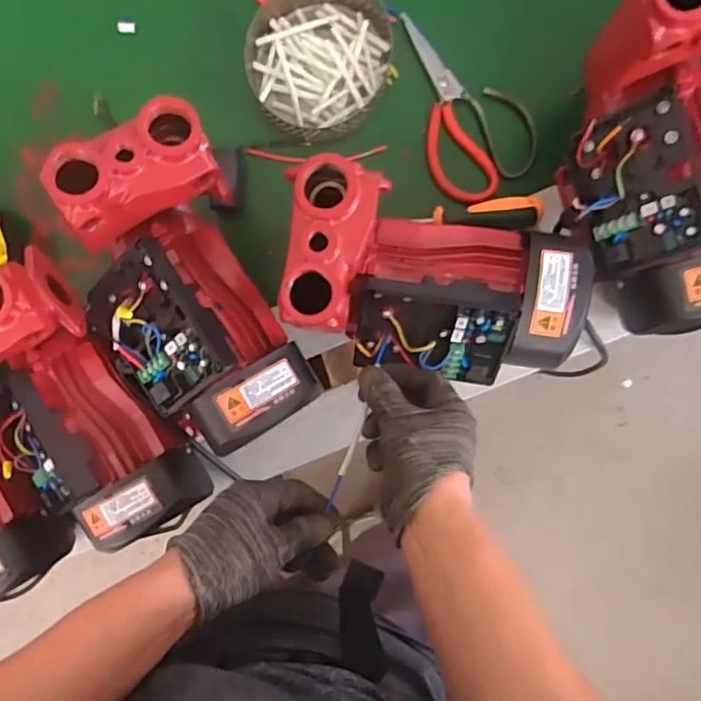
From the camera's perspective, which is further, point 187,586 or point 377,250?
point 377,250

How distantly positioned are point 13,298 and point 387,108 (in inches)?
15.86

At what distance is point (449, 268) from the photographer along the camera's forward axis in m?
0.486

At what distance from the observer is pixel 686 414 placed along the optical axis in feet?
4.081

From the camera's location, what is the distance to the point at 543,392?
1315mm

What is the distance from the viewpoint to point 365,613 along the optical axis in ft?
1.335

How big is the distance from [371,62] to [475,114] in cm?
11.2

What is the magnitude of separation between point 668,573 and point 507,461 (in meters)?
0.433

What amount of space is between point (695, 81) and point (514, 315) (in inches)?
8.70

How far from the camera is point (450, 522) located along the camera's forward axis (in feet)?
1.245

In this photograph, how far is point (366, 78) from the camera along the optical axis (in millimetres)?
580

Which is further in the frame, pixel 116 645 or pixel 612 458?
pixel 612 458

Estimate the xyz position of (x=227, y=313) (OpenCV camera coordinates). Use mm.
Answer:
(-105, -29, 477)

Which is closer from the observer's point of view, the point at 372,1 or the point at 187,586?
the point at 187,586

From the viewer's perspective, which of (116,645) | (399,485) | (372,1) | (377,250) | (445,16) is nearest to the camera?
(116,645)

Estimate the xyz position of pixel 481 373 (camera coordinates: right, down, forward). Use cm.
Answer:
(10.9, 2.2, 49.5)

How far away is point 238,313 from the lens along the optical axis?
0.481 metres

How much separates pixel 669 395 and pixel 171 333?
44.99 inches

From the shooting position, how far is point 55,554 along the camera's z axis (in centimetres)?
52.7

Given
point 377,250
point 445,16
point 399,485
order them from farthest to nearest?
point 445,16 → point 377,250 → point 399,485

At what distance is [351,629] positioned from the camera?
0.401 m

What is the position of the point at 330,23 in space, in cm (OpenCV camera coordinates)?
(-2.3, -31.3, 58.5)

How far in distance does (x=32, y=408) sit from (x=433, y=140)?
0.451 metres
